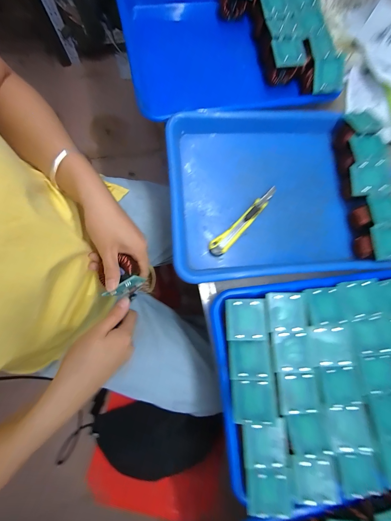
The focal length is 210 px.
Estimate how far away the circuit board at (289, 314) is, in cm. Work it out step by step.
Edges: (267, 312), (306, 312)
Real size across the view ≈ 4.7 cm
Apparent size = 306 - 267 = 39 px
Distance from the camera = focal length * real size / apparent size = 210 * 4.7 / 39 = 25.3 cm
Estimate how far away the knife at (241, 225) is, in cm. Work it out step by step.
Edges: (209, 251), (275, 190)
Real size across the view ≈ 13.4 cm
Apparent size = sqrt((275 - 209)^2 + (251 - 190)^2) = 90 px
Distance from the camera = focal length * real size / apparent size = 210 * 13.4 / 90 = 31.3 cm
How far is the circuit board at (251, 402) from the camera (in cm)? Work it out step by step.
Edges: (231, 402), (277, 402)
Real size across the view ≈ 5.0 cm
Apparent size = 277 - 231 = 46 px
Distance from the camera = focal length * real size / apparent size = 210 * 5.0 / 46 = 22.8 cm
